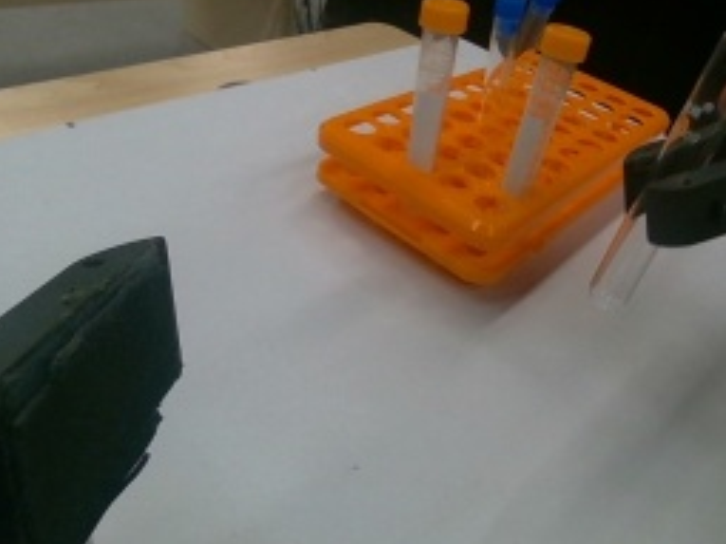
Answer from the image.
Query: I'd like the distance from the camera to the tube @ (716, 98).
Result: ~18.5 cm.
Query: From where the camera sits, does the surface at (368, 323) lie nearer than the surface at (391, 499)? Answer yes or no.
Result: No.
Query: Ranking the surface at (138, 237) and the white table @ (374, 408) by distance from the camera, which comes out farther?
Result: The surface at (138, 237).
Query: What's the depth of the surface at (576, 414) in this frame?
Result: ~26.9 cm.
